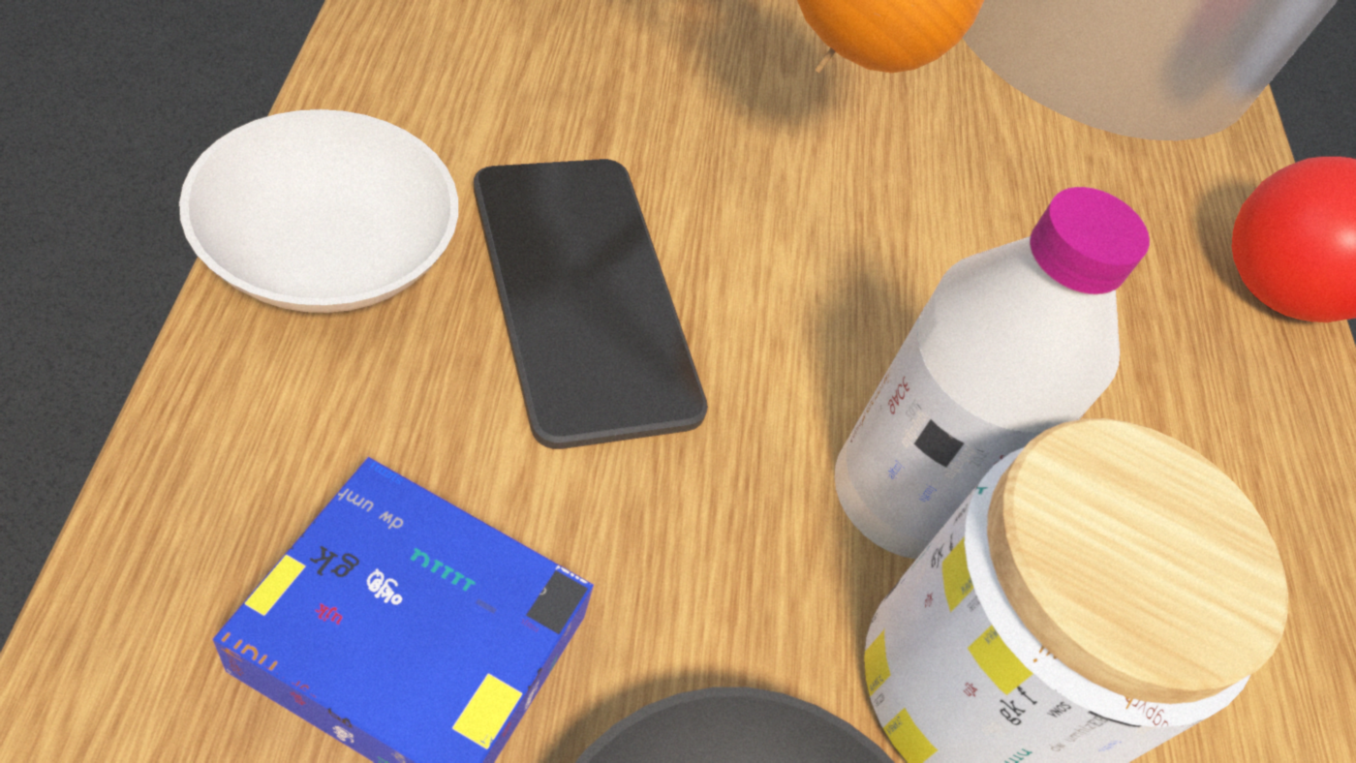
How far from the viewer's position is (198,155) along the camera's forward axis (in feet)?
4.161

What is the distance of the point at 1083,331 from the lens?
0.324 m

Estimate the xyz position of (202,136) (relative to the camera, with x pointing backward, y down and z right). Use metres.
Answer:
(-1.286, -0.287, -0.555)

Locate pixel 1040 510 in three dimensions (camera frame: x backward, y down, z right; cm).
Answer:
(-30.0, 3.5, 9.9)

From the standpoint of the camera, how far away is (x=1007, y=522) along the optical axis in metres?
0.297

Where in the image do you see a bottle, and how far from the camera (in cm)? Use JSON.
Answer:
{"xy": [991, 368], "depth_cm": 33.2}

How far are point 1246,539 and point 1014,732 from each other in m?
0.084

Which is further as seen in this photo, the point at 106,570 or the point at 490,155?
the point at 490,155

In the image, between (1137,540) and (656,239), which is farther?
(656,239)

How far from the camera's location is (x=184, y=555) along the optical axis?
0.367 m

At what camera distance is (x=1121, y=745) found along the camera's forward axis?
304 millimetres

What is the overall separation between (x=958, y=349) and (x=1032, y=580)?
3.15 inches

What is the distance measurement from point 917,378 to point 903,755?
12.6 centimetres

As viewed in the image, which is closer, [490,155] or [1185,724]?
[1185,724]

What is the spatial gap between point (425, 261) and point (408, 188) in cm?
5.6

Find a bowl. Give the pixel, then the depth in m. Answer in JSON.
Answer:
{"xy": [319, 209], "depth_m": 0.457}

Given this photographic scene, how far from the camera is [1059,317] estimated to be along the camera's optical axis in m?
0.322

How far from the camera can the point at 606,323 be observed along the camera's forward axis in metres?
0.445

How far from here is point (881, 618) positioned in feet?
1.237
